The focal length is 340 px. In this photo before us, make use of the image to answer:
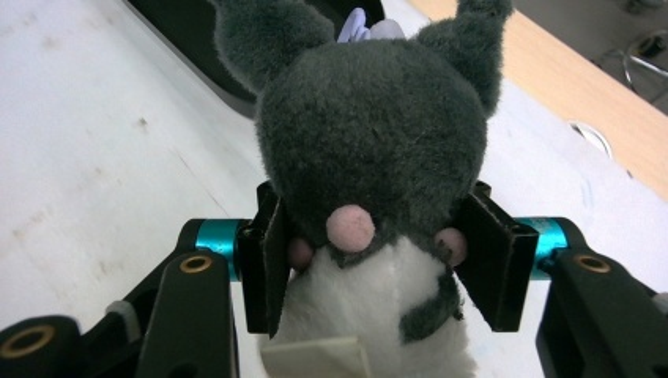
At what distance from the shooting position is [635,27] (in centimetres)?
107.2

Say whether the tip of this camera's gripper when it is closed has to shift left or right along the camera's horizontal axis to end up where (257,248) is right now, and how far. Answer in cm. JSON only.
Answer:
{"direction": "left", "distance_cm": 2.5}

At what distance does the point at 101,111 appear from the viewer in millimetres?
280

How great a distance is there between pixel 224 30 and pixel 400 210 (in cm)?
5.6

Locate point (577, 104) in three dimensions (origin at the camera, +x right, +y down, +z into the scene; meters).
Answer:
(0.213, -0.073, 0.297)

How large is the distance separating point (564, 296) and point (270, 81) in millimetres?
73

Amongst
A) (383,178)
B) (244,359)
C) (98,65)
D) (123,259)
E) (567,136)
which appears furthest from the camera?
(98,65)

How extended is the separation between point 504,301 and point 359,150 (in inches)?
1.76

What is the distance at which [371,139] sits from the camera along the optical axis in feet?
0.214

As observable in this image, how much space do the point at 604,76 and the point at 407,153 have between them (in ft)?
1.138

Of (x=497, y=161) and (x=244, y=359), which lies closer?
(x=244, y=359)

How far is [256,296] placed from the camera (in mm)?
74

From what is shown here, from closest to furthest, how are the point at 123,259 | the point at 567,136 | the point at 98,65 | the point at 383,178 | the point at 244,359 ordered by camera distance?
the point at 383,178 → the point at 244,359 → the point at 123,259 → the point at 567,136 → the point at 98,65

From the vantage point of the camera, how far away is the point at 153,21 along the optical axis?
0.299m

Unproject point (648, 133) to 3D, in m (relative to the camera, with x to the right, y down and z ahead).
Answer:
(0.266, -0.047, 0.288)

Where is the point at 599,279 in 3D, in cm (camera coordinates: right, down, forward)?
(4.9, 1.7, 6.3)

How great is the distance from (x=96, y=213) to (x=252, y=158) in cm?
12.2

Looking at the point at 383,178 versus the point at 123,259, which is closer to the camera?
the point at 383,178

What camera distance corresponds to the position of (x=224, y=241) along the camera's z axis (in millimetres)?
78

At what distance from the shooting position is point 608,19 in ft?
3.560

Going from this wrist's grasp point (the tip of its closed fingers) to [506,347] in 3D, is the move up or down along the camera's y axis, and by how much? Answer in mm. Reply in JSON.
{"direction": "down", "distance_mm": 97}

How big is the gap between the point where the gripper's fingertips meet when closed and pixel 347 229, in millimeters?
48

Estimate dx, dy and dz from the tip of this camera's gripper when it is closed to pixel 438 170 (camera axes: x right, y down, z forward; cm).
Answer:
(1.2, -1.0, -4.4)

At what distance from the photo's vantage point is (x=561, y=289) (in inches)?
2.55

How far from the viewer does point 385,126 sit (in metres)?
0.065

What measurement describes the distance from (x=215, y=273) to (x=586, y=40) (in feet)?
4.510

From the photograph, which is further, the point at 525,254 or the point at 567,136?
the point at 567,136
